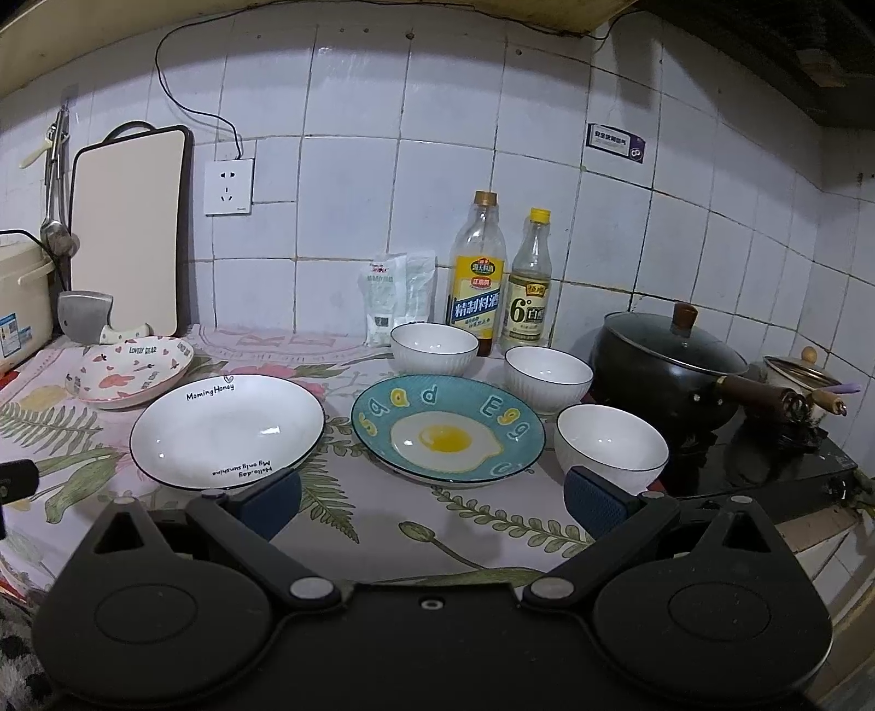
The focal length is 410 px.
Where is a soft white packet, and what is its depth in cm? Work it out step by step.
Location: (396, 285)
Endpoints: (364, 302), (432, 295)
Apparent size = sqrt((432 - 364)^2 + (302 - 295)^2) = 68 px
True size ≈ 11.0 cm
Distance = focal length * true size / apparent size = 410 * 11.0 / 68 = 66.3 cm
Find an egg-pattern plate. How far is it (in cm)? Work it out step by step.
Location: (436, 428)
Endpoints: (352, 421), (544, 439)
Apparent size = sqrt((544 - 352)^2 + (439 - 421)^2) = 193 px
True size ≈ 19.7 cm
Distance = focal length * true size / apparent size = 410 * 19.7 / 193 = 41.8 cm
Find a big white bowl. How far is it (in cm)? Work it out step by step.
Location: (551, 388)
Endpoints: (504, 370), (587, 391)
Apparent size = sqrt((587 - 504)^2 + (391 - 370)^2) = 86 px
True size ≈ 10.6 cm
Distance = focal length * true size / apparent size = 410 * 10.6 / 86 = 50.5 cm
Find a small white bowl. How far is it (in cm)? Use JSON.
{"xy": [608, 440], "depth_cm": 41.3}
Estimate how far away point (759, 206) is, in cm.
62.5
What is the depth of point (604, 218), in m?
0.634
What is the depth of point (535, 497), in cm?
35.9
